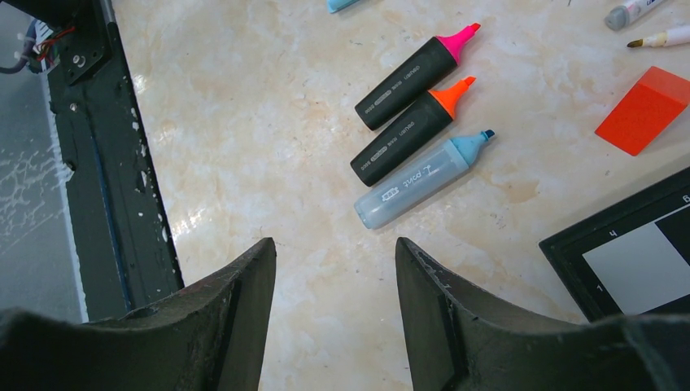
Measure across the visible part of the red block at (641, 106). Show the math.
Real size: about 2.6 cm
Endpoints: (627, 93), (665, 127)
Size in pixels = sqrt((665 - 627)^2 + (127 - 93)^2) = 51 px
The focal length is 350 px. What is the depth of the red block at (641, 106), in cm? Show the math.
Depth = focal length * real size / size in pixels = 350 * 2.6 / 51 = 17.8 cm
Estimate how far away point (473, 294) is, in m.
0.088
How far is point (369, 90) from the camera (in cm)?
26.8
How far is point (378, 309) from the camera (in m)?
0.243
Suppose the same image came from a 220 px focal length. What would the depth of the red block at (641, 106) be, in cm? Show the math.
Depth = focal length * real size / size in pixels = 220 * 2.6 / 51 = 11.2 cm
